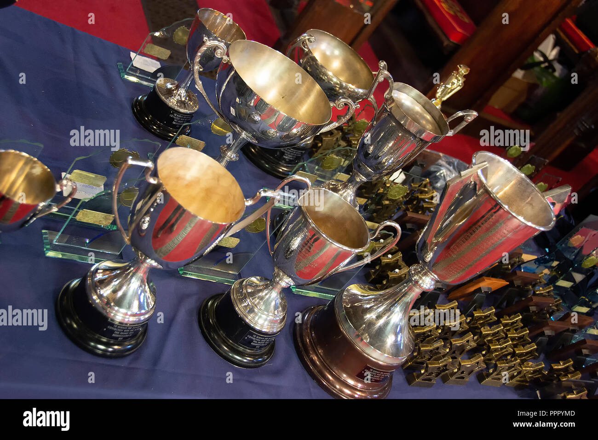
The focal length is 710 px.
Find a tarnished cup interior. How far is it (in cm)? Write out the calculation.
Pixel: (280, 83)
Endpoints: (231, 44), (329, 119)
Size in the image = √((329 − 231)² + (119 − 44)²) = 123 px
Real size ≈ 14.6 cm
Depth = focal length × real size / size in the image = 710 × 14.6 / 123 = 84.3 cm
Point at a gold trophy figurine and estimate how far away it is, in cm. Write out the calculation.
Pixel: (451, 85)
Endpoints: (434, 105), (466, 66)
Size in the image = √((466 − 434)² + (105 − 66)²) = 50 px
Real size ≈ 7.6 cm
Depth = focal length × real size / size in the image = 710 × 7.6 / 50 = 107.9 cm
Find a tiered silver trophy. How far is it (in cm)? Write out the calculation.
Pixel: (443, 256)
Endpoints: (316, 379), (526, 176)
Size in the image = √((526 − 316)² + (379 − 176)²) = 292 px
Real size ≈ 34.5 cm
Depth = focal length × real size / size in the image = 710 × 34.5 / 292 = 83.9 cm
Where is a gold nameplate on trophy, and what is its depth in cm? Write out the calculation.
Pixel: (94, 217)
Endpoints: (77, 215), (113, 220)
Size in the image = √((113 − 77)² + (220 − 215)²) = 36 px
Real size ≈ 4.1 cm
Depth = focal length × real size / size in the image = 710 × 4.1 / 36 = 80.9 cm
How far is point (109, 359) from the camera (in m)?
0.738
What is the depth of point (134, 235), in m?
0.687
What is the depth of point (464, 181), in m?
0.780
